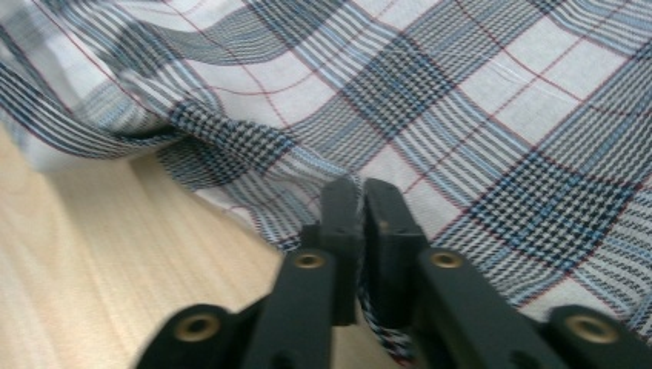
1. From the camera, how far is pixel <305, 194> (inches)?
5.2
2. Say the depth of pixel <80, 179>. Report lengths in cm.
16.2
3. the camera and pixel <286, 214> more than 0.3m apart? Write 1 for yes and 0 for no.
0
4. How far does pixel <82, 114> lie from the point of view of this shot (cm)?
13.1
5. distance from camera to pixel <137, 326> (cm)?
12.7
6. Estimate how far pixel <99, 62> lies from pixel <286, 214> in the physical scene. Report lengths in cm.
10.2
